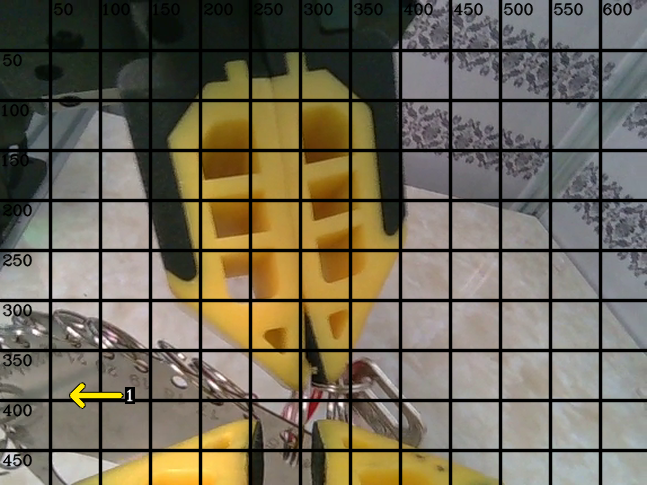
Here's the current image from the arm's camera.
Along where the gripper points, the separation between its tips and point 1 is 1.3 in.
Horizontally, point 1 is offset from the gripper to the left.
